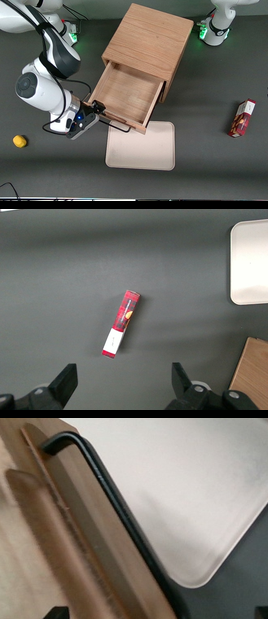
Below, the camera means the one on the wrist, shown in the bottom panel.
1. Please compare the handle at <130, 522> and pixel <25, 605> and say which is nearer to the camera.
The handle at <130, 522>
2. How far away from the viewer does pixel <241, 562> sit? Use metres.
Approximately 0.44m
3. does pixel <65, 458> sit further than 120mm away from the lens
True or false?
True
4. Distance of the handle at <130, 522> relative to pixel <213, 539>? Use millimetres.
Approximately 286mm
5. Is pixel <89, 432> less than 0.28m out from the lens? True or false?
False
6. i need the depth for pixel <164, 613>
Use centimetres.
Approximately 24cm
